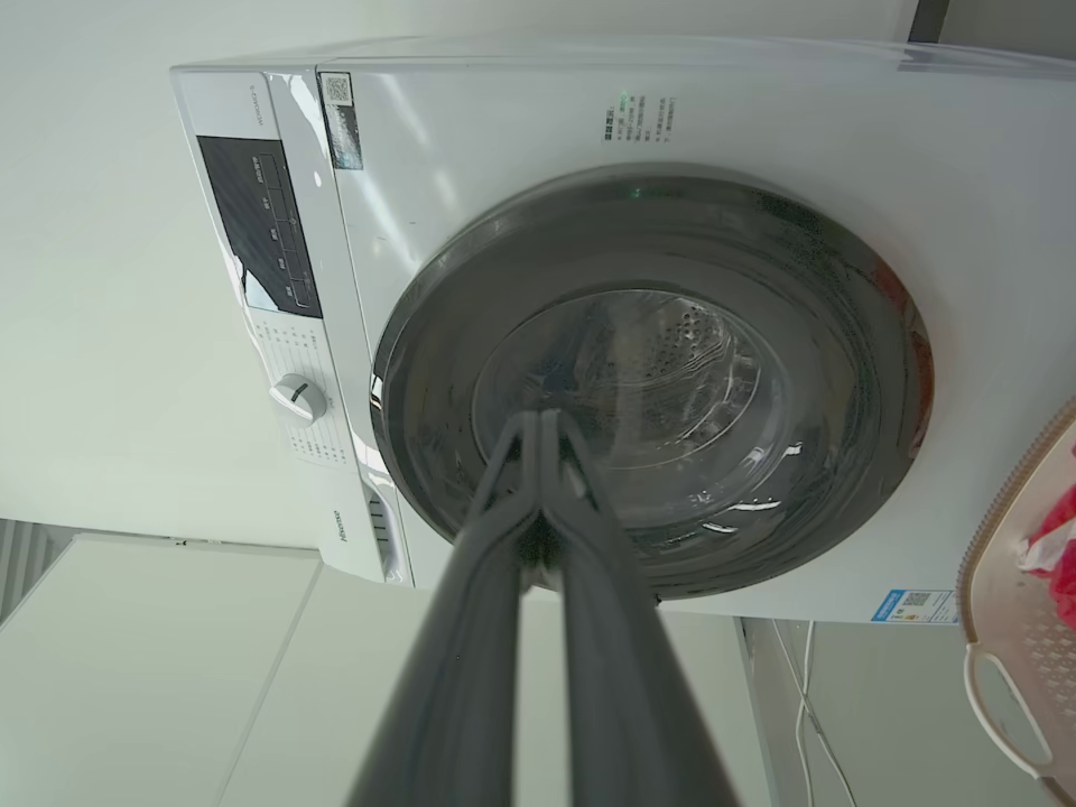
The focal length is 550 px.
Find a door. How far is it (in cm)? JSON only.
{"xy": [829, 335], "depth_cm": 42.3}
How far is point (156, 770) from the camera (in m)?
1.091
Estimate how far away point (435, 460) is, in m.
0.544
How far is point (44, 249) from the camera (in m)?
1.099
